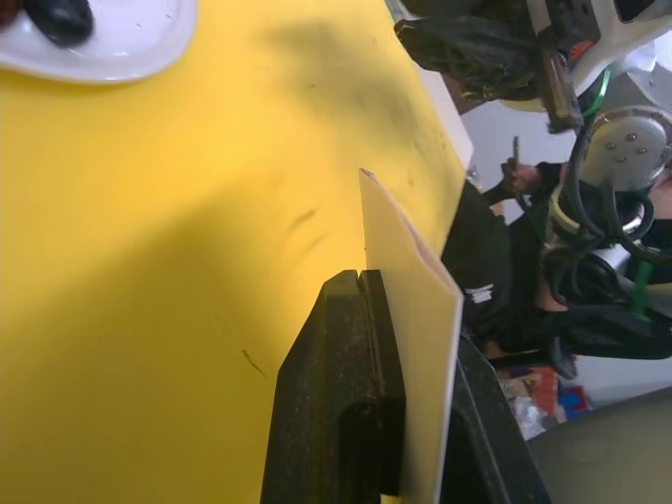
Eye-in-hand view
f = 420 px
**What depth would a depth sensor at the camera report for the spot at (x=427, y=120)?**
397 millimeters

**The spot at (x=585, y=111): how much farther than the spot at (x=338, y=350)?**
164 millimeters

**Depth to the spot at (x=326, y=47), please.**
251 millimeters

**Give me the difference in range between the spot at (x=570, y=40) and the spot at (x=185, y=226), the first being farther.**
57 millimeters

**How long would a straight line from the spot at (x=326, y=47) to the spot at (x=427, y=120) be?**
173 millimeters

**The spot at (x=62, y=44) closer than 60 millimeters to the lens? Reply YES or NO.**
NO

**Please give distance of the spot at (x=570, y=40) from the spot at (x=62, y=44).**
191 millimeters

